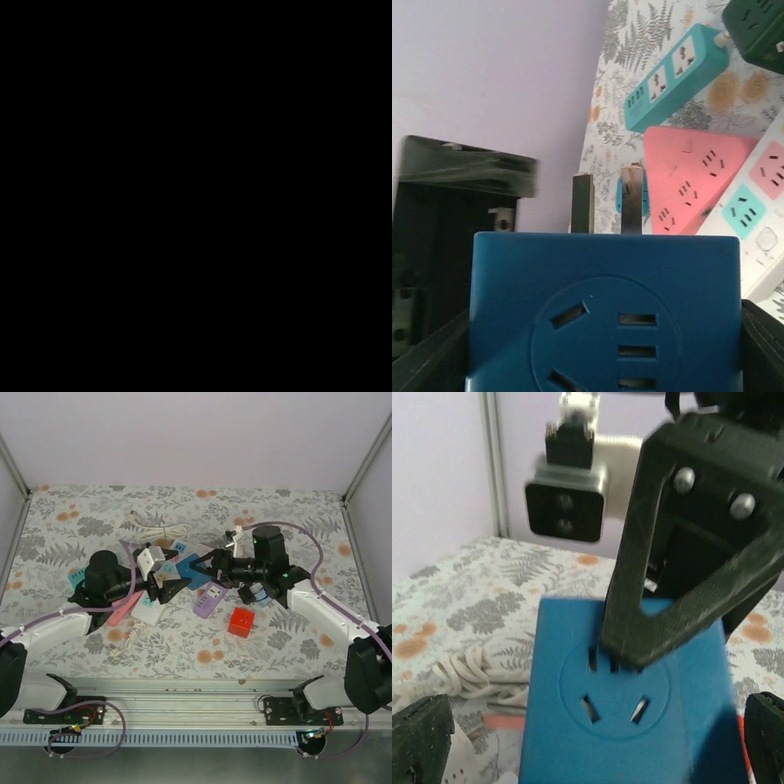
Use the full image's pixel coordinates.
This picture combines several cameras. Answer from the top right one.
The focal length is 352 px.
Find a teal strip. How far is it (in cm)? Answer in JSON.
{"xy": [674, 77], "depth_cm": 38.6}
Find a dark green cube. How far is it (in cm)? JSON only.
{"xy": [780, 29], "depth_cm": 24.7}
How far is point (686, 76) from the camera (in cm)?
36.7
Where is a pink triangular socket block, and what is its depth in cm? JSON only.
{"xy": [694, 172], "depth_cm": 33.9}
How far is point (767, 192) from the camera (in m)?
0.266
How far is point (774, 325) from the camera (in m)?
0.076
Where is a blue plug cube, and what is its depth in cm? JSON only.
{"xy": [604, 310], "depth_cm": 7.7}
